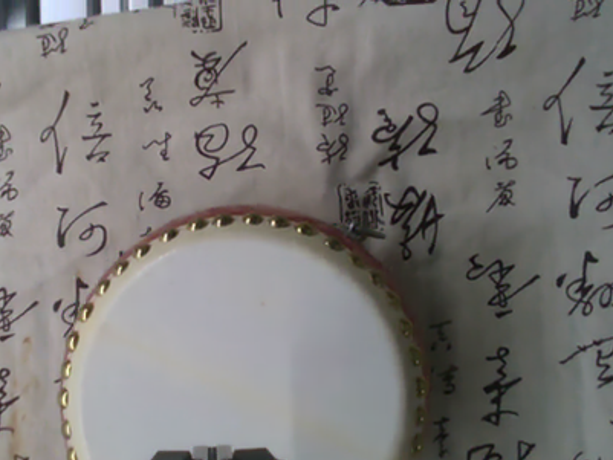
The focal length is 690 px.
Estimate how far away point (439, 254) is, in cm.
40.8
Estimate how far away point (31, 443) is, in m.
0.426
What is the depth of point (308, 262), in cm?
30.1
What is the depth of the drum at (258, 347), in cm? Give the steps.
Actual span ~ 15.7 cm
Edges: (65, 344), (418, 350)
Apparent span = sqrt((418 - 65)**2 + (350 - 344)**2) = 353 px
Depth = focal length * actual span / apparent span = 690 * 15.7 / 353 = 30.7 cm
